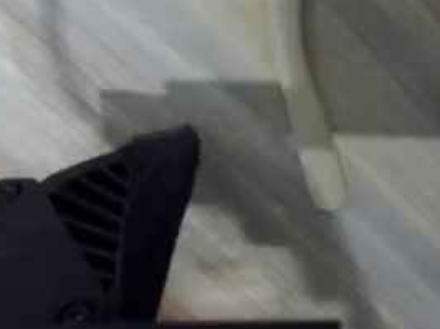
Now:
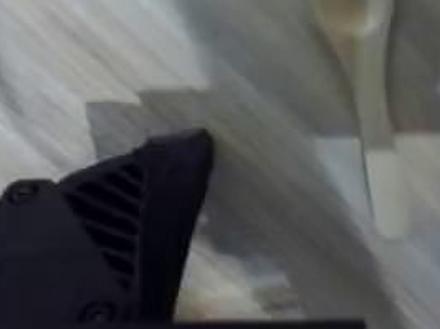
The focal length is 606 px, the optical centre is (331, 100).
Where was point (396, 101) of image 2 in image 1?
[322, 71]
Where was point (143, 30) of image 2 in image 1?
out of view
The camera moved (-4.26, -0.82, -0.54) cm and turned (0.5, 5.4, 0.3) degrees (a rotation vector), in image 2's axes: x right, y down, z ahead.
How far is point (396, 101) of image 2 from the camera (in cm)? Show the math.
In image 1: (322, 71)
Lens distortion: small
With the camera's turn undone = (322, 71) rotated by (-0.5, -5.4, -0.3) degrees = (264, 76)
Shift in x = 264 − 396 = -132 px
Pixels from centre = 264 − 331 = -67 px
Depth = (focal length × move right − pixels from centre × move ahead) ÷ shift = (606 × (-4.26) − (-67) × (-0.54)) ÷ (-132) = (-2581.56 − 36.18) ÷ (-132) = -2617.74 ÷ (-132) = 19.8 cm
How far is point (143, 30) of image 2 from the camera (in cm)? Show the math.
In image 1: out of view, so can't triangulate
Depth ≈ 18.7 cm
